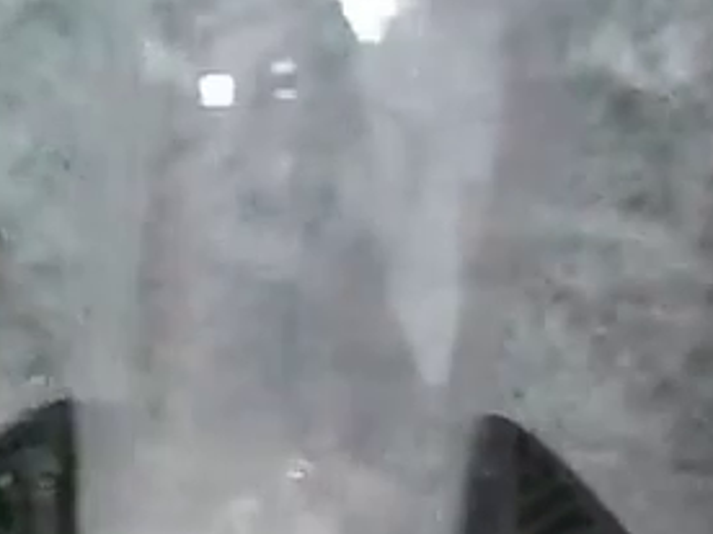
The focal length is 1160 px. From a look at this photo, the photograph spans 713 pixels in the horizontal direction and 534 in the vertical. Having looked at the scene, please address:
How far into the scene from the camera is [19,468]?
117mm

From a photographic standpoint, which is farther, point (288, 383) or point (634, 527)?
point (634, 527)

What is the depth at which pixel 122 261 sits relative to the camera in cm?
13.9

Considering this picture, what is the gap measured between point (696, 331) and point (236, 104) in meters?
0.066

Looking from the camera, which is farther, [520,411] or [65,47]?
[520,411]

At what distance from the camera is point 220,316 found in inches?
5.36

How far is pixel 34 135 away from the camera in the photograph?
0.446 feet

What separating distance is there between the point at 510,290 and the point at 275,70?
41mm

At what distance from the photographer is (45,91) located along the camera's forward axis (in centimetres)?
13.4

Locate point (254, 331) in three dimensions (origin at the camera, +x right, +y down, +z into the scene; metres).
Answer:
(-0.012, 0.008, 0.137)

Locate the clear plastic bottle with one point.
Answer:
(277, 318)

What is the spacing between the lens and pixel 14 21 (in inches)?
5.11

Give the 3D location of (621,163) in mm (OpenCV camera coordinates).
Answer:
(31, -12, 142)

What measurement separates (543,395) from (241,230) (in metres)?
0.049

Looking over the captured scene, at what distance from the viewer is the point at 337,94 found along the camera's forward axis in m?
0.131

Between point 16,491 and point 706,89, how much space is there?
8.9cm

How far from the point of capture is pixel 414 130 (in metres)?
0.133
